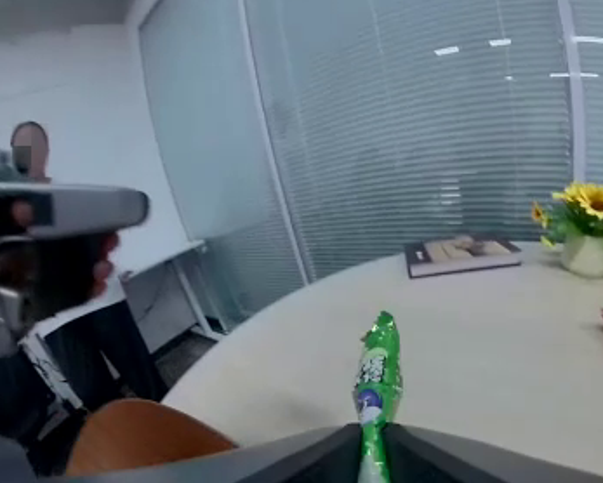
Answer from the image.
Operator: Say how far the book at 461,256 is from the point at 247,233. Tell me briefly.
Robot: About 46.1 inches.
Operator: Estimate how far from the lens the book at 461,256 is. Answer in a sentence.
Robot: Its depth is about 18.1 inches.
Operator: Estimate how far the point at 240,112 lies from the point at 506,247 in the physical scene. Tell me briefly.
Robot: Just about 47.5 inches.
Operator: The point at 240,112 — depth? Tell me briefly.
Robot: 48.1 inches, roughly.
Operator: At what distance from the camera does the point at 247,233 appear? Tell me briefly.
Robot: Around 57.6 inches.
